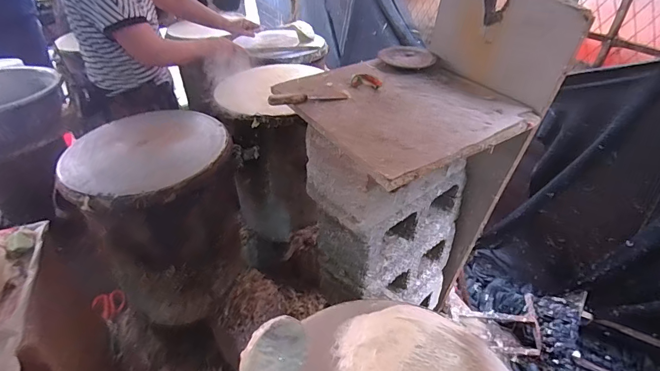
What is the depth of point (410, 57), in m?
1.010
